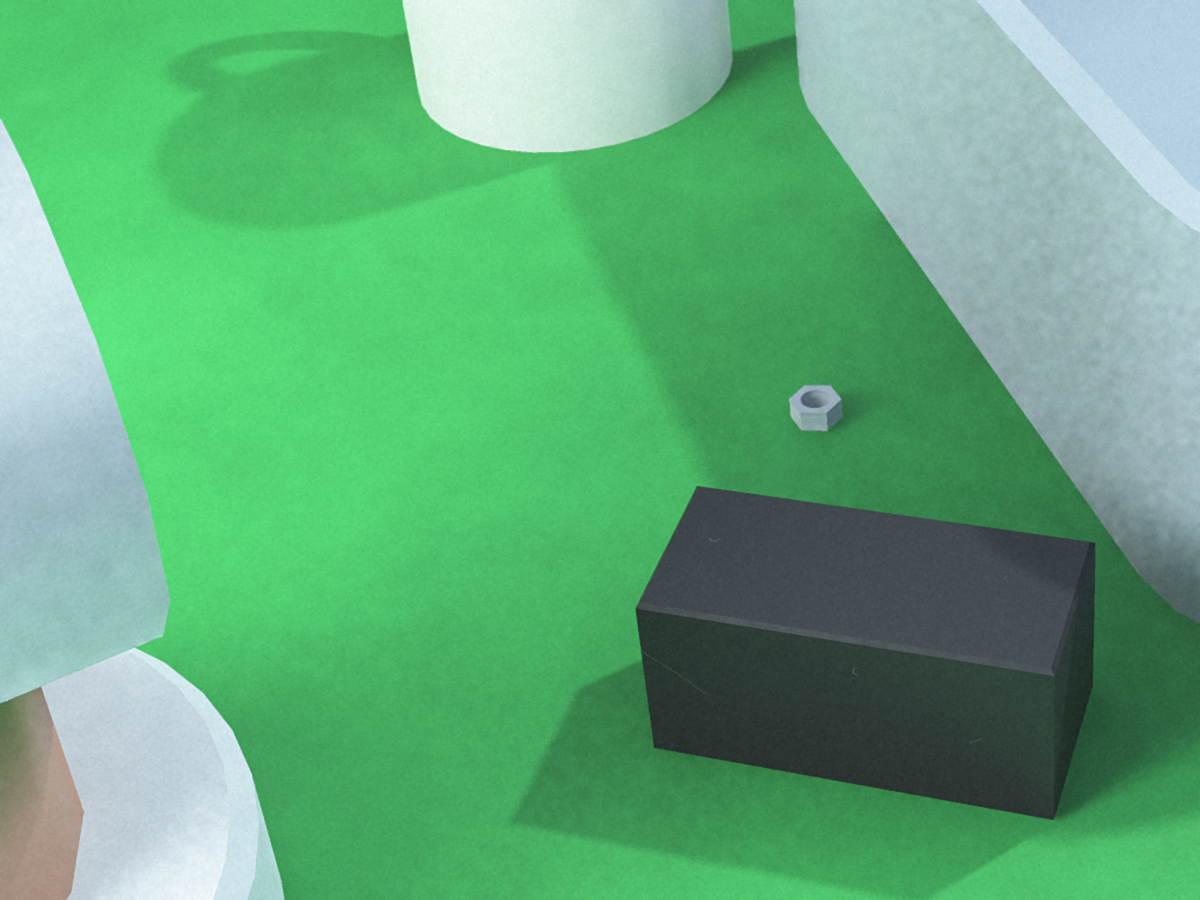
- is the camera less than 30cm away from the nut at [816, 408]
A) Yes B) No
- B
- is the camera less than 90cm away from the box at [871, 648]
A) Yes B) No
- A
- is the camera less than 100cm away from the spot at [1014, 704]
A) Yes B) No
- A
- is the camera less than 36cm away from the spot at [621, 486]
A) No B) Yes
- A
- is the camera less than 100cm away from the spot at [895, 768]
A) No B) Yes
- B
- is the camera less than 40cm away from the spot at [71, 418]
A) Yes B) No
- A
